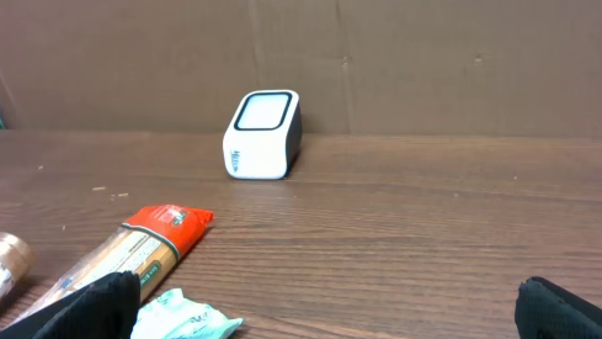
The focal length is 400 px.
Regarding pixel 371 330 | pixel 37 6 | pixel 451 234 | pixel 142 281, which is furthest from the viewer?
pixel 37 6

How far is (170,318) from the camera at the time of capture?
314 mm

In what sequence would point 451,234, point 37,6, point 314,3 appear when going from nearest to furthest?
point 451,234, point 314,3, point 37,6

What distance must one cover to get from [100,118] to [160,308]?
0.646 metres

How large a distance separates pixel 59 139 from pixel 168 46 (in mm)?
312

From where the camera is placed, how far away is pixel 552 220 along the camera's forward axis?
15.64 inches

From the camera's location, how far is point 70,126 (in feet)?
2.930

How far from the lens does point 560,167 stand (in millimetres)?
486

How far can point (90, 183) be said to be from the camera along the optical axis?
24.33 inches

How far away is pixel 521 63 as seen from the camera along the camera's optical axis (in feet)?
1.725

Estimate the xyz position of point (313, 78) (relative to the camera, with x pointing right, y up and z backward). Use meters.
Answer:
(0.021, 0.148, -0.642)

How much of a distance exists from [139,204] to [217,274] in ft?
0.665

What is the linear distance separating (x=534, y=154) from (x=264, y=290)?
1.322 feet

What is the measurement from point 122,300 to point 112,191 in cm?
53.8

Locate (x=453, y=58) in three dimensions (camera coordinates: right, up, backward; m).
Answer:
(0.220, 0.159, -0.553)

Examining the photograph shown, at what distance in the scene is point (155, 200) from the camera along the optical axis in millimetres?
545

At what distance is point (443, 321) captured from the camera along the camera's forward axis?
31.1 cm

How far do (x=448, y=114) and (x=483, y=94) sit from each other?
5.7 centimetres

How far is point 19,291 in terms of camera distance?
16.41 inches

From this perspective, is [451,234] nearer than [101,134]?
Yes

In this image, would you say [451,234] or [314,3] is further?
[314,3]

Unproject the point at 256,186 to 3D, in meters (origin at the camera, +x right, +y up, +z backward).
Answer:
(-0.058, -0.022, -0.544)

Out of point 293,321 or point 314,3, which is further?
point 314,3
